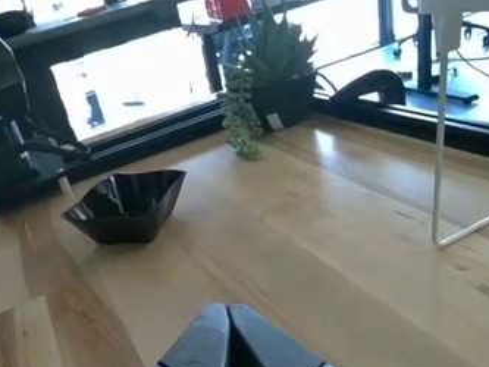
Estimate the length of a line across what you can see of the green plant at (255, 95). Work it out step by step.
Real size ≈ 14.2 cm
Edge pixels: (230, 145), (291, 24)
Size in pixels = √((291 − 230)² + (145 − 24)²) = 136 px
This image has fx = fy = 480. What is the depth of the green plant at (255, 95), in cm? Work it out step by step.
Distance from the camera = focal length × real size ÷ size in pixels = 480 × 14.2 ÷ 136 = 50.1 cm
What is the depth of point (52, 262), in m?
0.412
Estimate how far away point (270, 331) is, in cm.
8.8
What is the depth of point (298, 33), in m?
0.513
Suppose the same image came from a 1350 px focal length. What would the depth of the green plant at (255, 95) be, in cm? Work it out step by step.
Distance from the camera = focal length × real size ÷ size in pixels = 1350 × 14.2 ÷ 136 = 141.0 cm
